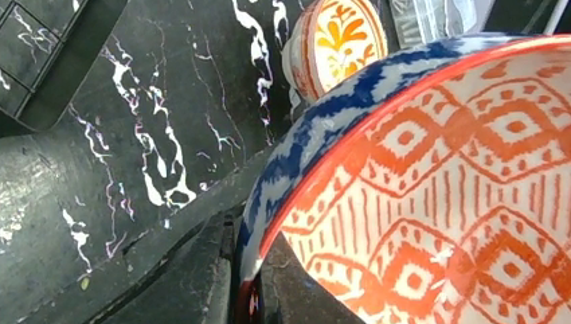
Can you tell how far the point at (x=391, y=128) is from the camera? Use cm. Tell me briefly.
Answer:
Looking through the camera, the point at (x=391, y=128) is about 16 centimetres away.
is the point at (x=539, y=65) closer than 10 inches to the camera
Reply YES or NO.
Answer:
YES
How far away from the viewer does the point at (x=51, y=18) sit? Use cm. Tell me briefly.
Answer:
The point at (x=51, y=18) is at a depth of 34 centimetres.
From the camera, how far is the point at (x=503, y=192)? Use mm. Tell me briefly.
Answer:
In camera coordinates, the point at (x=503, y=192) has a depth of 173 millimetres.
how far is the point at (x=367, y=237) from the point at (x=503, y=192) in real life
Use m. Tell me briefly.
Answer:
The point at (x=503, y=192) and the point at (x=367, y=237) are 0.04 metres apart.
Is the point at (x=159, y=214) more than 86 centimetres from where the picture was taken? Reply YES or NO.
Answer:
NO
